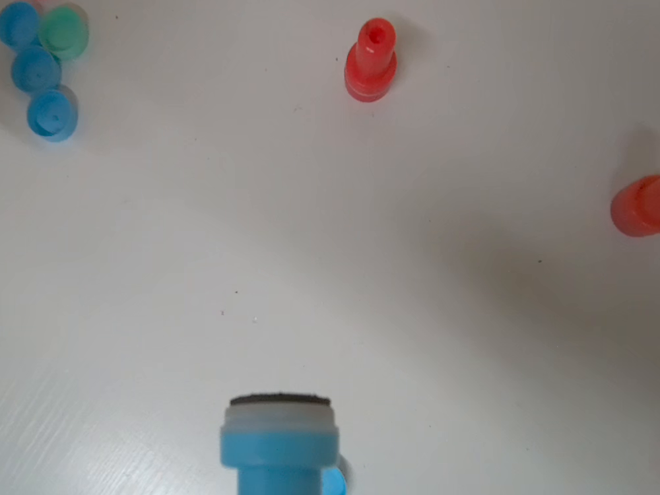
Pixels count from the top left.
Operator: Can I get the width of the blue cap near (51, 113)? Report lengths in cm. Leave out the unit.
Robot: 2.8
